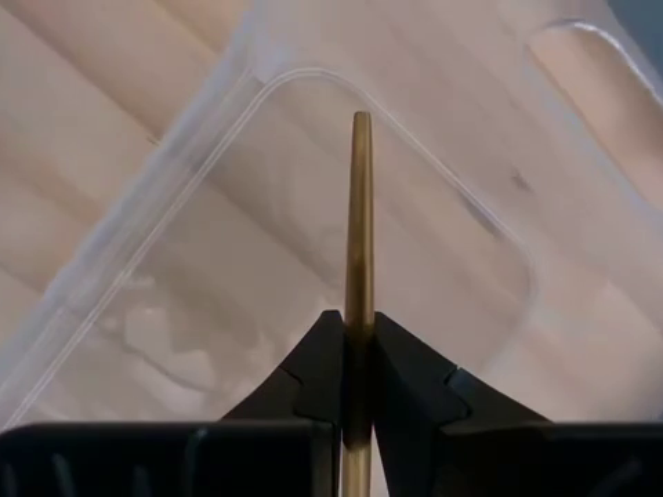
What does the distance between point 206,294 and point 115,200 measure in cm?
3.6

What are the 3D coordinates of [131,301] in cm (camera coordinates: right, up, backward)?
(-5.7, -1.5, -12.6)

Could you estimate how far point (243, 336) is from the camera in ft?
0.449

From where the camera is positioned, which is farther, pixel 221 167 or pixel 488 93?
pixel 488 93

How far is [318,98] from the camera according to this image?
0.132 metres

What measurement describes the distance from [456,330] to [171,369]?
3.76 inches

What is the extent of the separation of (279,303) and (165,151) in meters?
0.055

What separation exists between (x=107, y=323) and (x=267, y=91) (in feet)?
0.263

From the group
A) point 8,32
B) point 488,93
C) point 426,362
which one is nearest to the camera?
point 426,362

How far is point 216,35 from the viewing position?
12.1 cm

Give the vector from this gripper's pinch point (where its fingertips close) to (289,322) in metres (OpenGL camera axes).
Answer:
(-0.021, -0.004, -0.031)

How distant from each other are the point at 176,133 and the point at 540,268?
132 millimetres

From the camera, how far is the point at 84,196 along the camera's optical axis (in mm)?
118

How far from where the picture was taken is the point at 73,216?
11.8 centimetres

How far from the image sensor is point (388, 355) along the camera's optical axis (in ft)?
0.273

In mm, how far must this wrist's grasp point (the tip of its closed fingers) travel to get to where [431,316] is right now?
53

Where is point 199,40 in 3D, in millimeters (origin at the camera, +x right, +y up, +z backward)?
(-36, 56, -120)

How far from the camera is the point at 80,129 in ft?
0.378

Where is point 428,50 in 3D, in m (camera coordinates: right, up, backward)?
(0.030, 0.062, -0.140)

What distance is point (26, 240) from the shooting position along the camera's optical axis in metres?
0.116

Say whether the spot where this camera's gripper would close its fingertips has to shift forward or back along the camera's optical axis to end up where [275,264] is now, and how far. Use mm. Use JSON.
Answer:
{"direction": "forward", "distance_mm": 27}

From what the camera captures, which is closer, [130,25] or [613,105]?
[130,25]

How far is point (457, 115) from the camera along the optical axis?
0.146 meters

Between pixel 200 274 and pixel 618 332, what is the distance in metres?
0.163

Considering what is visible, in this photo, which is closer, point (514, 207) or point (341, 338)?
point (341, 338)

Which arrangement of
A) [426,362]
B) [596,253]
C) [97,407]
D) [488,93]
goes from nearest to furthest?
1. [426,362]
2. [97,407]
3. [488,93]
4. [596,253]

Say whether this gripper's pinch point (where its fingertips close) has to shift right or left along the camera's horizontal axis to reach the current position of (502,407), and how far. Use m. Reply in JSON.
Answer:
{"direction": "right", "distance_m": 0.017}
